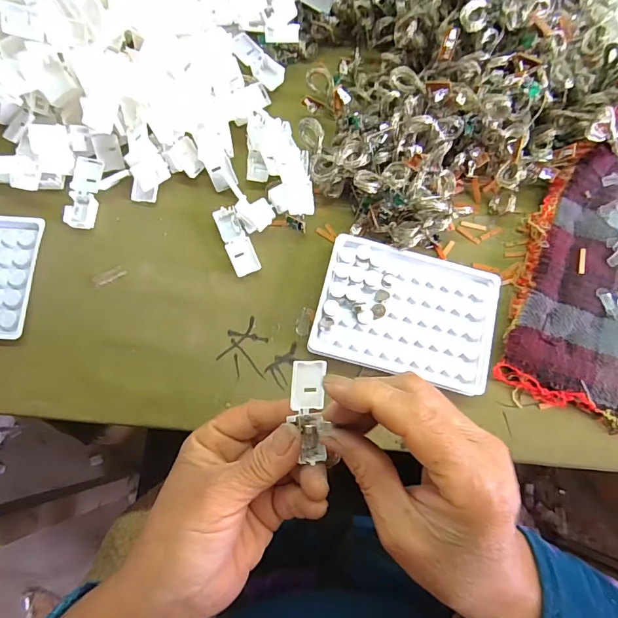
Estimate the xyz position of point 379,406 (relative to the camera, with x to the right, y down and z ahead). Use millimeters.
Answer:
(30, 41, 178)

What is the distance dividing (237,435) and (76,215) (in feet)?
0.708

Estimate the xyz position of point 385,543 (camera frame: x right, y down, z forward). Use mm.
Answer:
(35, 107, 194)

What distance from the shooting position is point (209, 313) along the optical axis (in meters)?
0.317

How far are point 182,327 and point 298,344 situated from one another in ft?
0.283

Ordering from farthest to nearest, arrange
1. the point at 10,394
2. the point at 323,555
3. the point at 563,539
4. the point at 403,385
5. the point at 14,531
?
the point at 563,539 > the point at 14,531 > the point at 323,555 > the point at 10,394 > the point at 403,385

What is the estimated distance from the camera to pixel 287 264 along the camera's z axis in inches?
13.12

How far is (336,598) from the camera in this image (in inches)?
12.23

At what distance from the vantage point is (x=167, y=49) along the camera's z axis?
0.323 meters

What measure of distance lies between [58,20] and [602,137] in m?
0.416

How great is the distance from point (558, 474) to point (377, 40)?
1060mm

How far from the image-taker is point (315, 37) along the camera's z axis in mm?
387

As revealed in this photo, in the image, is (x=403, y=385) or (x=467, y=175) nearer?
(x=403, y=385)

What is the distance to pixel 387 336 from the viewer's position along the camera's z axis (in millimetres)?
312

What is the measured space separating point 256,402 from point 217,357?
7.5cm

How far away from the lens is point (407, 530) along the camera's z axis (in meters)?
0.189

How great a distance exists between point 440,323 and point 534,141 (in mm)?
182

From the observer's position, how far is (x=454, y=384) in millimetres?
308

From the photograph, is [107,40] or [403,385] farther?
[107,40]

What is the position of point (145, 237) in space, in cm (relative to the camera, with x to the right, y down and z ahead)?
(-12.8, -5.6, 33.1)

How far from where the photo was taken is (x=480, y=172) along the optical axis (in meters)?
0.359

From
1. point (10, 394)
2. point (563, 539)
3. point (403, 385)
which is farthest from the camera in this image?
point (563, 539)

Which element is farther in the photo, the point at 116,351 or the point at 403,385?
the point at 116,351
